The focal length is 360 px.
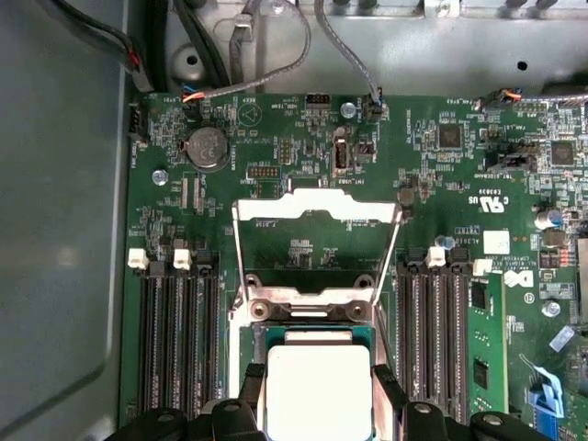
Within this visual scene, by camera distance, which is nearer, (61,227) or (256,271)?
(61,227)

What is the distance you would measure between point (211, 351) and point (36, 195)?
10.0 centimetres

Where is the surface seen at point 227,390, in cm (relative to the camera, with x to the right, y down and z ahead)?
(-3.2, 7.9, 17.4)

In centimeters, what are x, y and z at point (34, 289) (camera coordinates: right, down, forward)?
(-8.7, 2.2, 12.0)

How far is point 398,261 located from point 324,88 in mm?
102

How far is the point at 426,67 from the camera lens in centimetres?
20.2

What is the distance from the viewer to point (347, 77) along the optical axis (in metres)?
0.20

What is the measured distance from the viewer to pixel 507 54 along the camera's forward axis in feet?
0.66

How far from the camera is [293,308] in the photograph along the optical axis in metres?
0.17

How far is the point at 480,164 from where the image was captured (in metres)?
0.18

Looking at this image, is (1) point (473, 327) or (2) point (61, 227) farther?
(1) point (473, 327)

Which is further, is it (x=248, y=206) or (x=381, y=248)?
(x=381, y=248)

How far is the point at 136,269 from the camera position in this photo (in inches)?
6.45

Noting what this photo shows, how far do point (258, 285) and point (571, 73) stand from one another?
209mm

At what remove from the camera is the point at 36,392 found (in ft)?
0.40

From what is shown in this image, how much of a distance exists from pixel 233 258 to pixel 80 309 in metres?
0.07

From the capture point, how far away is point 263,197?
18.2 centimetres
